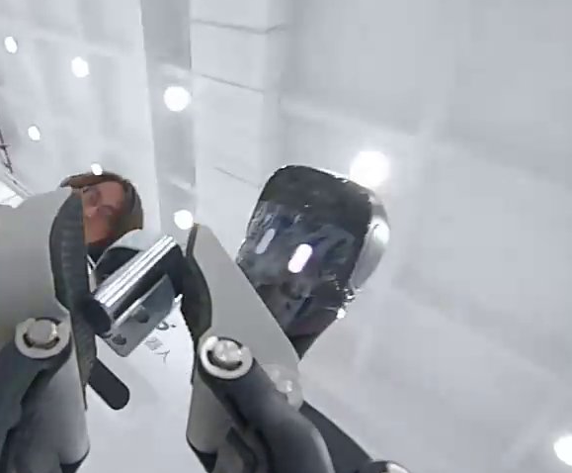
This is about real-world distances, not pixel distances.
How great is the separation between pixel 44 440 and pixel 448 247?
12.870 ft

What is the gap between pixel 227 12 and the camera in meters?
4.072

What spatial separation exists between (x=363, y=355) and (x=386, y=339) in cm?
32.5

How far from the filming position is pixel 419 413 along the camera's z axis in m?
4.512

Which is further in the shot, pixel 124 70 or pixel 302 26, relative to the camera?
pixel 124 70

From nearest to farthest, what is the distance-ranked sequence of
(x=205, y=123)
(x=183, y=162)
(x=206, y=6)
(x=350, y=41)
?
1. (x=350, y=41)
2. (x=206, y=6)
3. (x=205, y=123)
4. (x=183, y=162)

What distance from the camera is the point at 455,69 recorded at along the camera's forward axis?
11.020ft

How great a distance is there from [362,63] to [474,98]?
779 mm

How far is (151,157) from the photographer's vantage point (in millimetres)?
5317

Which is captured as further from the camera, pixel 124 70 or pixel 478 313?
pixel 124 70

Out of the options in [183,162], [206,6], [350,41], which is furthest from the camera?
[183,162]

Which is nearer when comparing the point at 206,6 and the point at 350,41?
the point at 350,41

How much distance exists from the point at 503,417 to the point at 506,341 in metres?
0.665

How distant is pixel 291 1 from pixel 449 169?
168.1 centimetres

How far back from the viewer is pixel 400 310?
4227 millimetres

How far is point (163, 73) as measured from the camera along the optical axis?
188.14 inches

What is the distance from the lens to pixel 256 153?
451.6cm

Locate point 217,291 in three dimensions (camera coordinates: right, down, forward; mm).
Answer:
(-15, 12, 107)

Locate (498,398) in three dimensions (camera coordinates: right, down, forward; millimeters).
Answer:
(1532, 1195, 4030)

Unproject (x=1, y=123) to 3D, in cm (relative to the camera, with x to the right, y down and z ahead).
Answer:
(-462.0, -193.4, 698.1)

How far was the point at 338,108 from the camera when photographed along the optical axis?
12.828 ft

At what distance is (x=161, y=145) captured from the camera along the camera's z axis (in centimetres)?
516.9
